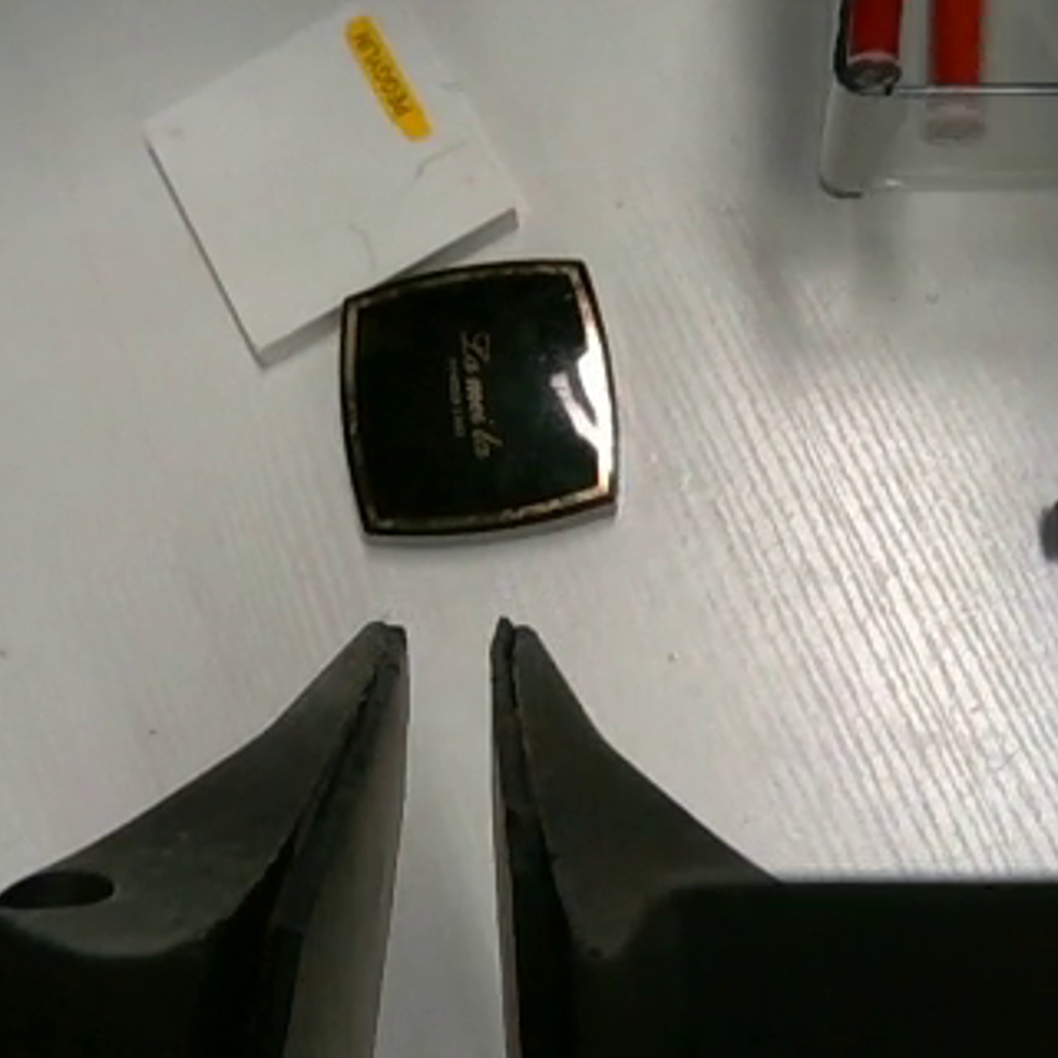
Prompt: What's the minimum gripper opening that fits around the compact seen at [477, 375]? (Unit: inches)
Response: approx. 2.6 in

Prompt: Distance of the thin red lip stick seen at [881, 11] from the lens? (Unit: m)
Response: approx. 0.232 m

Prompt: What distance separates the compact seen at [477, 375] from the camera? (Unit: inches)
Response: approx. 12.4 in

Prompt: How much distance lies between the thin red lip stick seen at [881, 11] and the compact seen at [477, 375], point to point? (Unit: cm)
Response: approx. 12.5 cm

